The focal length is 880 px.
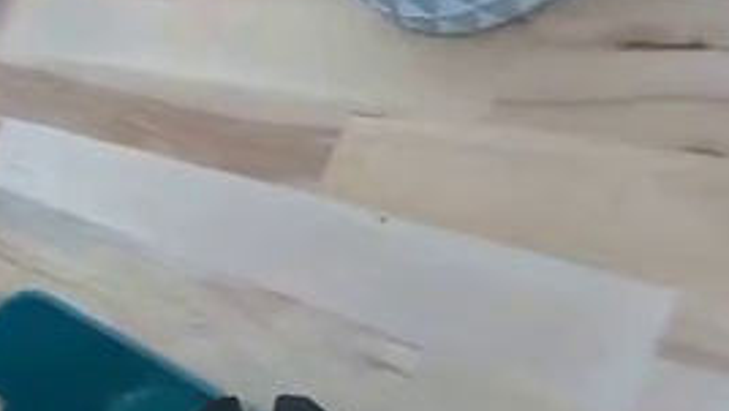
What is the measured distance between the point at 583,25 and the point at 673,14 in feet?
0.099

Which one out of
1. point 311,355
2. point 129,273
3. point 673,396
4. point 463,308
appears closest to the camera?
point 673,396

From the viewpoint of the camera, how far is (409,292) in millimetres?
338

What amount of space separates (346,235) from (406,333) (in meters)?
0.053

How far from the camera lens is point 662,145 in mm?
315

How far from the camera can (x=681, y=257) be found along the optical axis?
29.6 cm

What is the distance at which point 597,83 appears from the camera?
0.337 metres

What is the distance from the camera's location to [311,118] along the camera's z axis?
402mm

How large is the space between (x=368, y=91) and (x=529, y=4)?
0.073 m

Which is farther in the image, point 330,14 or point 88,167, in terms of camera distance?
point 88,167

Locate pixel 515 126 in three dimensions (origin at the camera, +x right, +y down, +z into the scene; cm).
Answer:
(5.3, -2.8, 34.7)

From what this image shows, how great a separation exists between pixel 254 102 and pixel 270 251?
0.084 m

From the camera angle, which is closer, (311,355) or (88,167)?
(311,355)

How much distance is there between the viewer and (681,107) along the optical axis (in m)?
0.318

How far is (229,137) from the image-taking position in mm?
425

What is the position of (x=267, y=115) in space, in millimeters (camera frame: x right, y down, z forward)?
(-46, -41, 418)

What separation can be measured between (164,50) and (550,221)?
0.252m

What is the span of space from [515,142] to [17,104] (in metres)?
0.341

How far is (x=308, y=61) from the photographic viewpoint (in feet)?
1.374

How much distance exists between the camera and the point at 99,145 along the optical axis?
477mm

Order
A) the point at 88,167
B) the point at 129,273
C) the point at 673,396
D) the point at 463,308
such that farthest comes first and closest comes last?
the point at 88,167 → the point at 129,273 → the point at 463,308 → the point at 673,396

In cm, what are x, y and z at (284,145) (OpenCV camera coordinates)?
(-3.8, -2.7, 40.4)

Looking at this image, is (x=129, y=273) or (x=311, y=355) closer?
(x=311, y=355)
